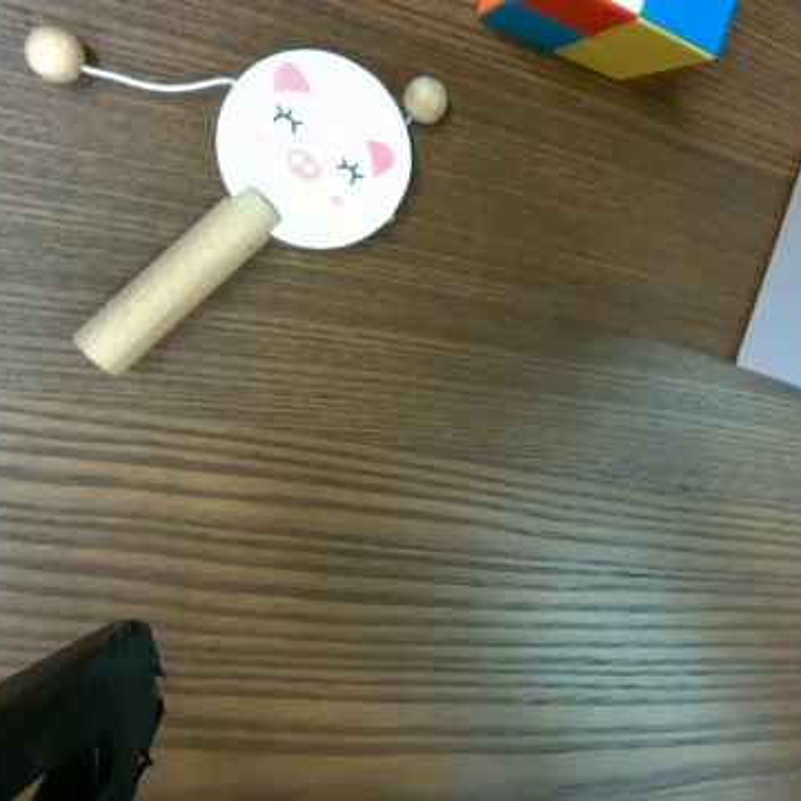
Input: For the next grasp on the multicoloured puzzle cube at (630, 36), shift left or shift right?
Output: right
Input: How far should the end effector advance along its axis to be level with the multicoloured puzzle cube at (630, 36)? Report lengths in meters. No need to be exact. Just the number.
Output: 0.13
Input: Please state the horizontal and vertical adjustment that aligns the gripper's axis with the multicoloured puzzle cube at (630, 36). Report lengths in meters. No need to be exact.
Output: 0.03 right; 0.08 up
